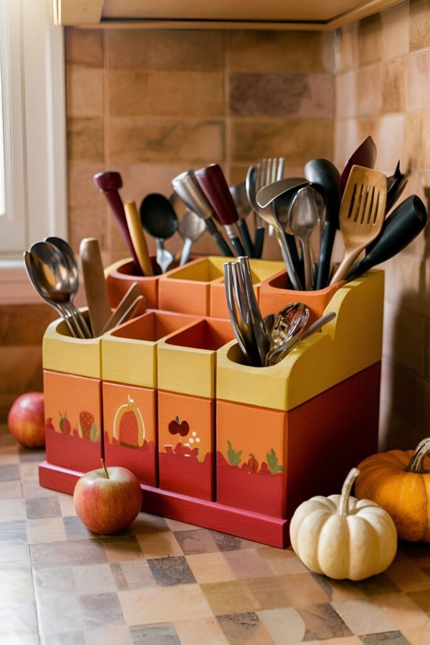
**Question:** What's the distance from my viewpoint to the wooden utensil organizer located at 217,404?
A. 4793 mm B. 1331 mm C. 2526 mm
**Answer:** B. 1331 mm

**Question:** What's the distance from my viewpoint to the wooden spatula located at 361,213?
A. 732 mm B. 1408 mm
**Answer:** B. 1408 mm

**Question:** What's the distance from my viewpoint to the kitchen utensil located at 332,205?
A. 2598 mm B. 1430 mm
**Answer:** B. 1430 mm

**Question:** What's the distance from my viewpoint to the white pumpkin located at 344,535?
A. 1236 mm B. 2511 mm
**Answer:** A. 1236 mm

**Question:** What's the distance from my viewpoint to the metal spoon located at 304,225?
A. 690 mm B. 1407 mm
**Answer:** B. 1407 mm

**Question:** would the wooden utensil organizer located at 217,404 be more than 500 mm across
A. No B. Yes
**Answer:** A. No

